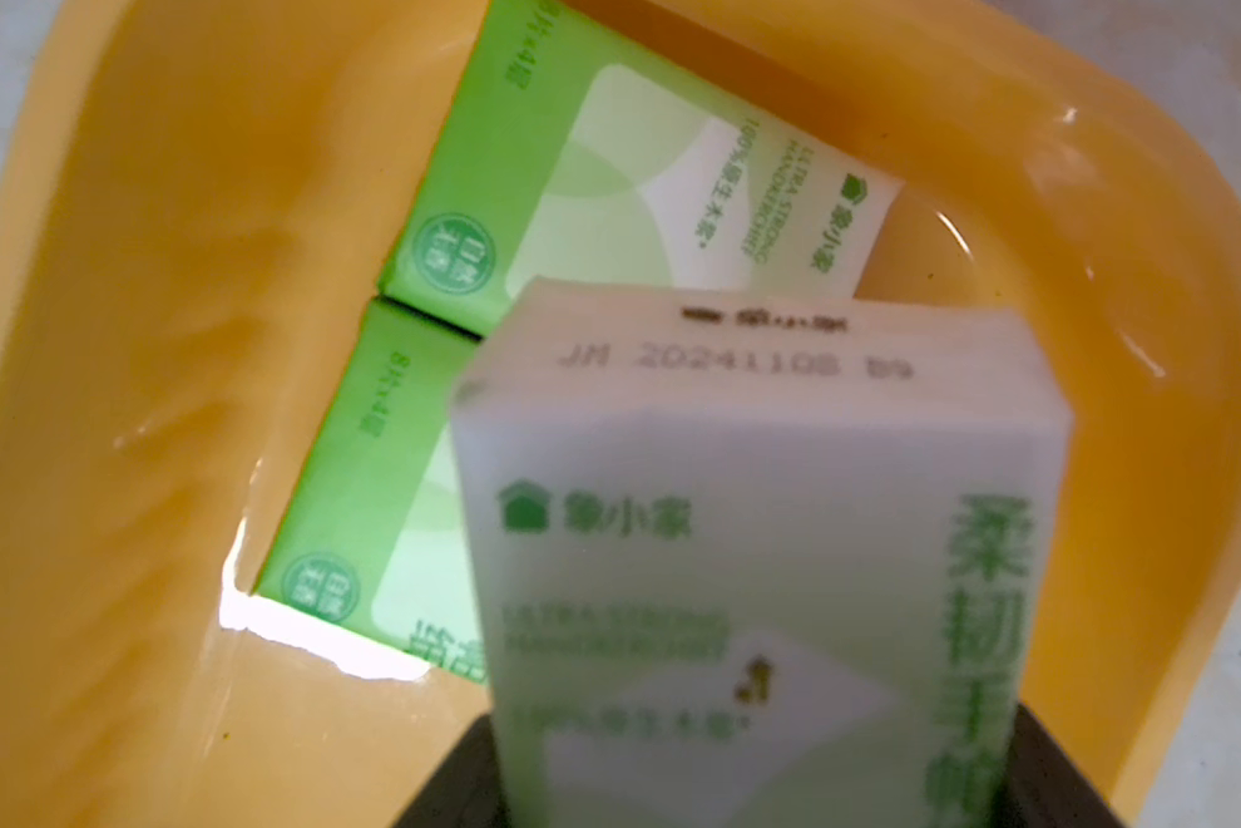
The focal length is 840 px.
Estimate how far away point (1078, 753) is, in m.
0.14
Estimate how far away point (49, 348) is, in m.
0.11
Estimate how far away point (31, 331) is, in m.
0.10
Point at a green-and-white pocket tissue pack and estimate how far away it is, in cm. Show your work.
Position in the image: (652, 486)
Endpoints: (486, 648), (1018, 682)
Apparent size = √((1018 − 486)² + (682 − 648)²) = 533 px
Physical size ≈ 5.0 cm
Distance from the camera = focal length × physical size ÷ apparent size = 840 × 5.0 ÷ 533 = 7.9 cm
